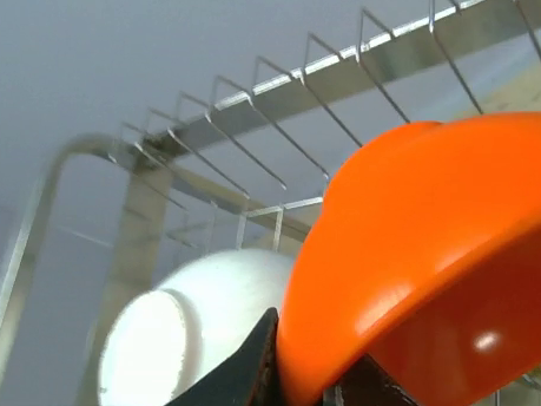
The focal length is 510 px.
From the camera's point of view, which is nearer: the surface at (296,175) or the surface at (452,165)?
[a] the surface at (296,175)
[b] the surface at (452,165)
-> [b] the surface at (452,165)
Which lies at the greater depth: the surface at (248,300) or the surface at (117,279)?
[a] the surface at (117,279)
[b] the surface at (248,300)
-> [a] the surface at (117,279)
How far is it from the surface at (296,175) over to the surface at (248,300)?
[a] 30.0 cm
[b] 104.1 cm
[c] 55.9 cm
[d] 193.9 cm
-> [c] 55.9 cm
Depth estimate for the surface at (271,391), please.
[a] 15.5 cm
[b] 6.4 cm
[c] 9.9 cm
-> [c] 9.9 cm
